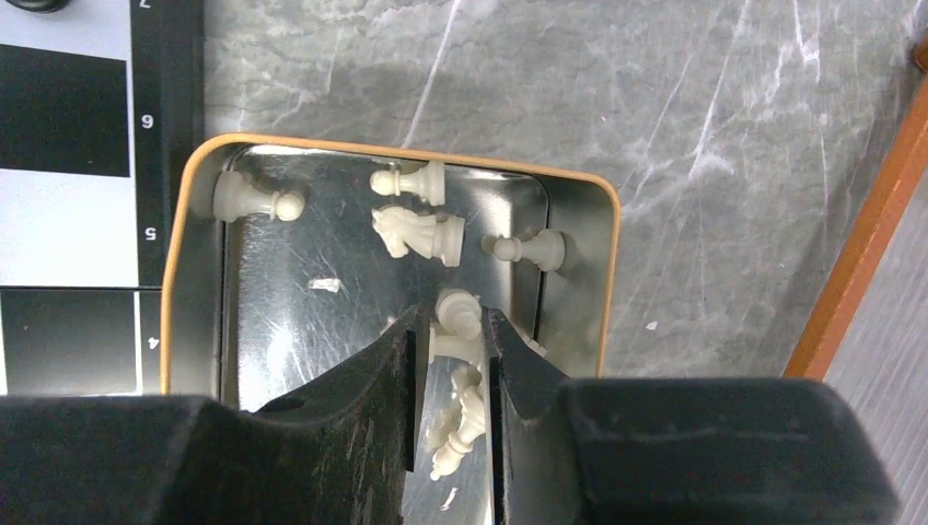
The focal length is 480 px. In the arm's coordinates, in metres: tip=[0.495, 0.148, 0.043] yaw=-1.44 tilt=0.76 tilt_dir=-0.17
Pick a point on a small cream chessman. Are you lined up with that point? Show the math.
Small cream chessman: at (407, 230)
Where the gripper would land if lowered vertically: (437, 300)
Gap right in the picture ≈ -0.012 m
Gap up in the picture ≈ 0.027 m
Picture right, in the arm's axes = (cos(yaw), sin(yaw)) = (cos(-1.44), sin(-1.44)) = (0.130, -0.991)
Picture up, in the arm's axes = (-sin(yaw), cos(yaw)) = (0.991, 0.130)
Move = gap right * picture right + gap up * picture up = -0.012 * (0.130, -0.991) + 0.027 * (0.991, 0.130) = (0.025, 0.015) m
Target = tip + move = (0.495, 0.148) + (0.025, 0.015) = (0.520, 0.163) m
Length of the move = sqrt(0.025^2 + 0.015^2) = 0.029 m
Lined up (within 0.02 m)? 0.029 >= 0.02, so no
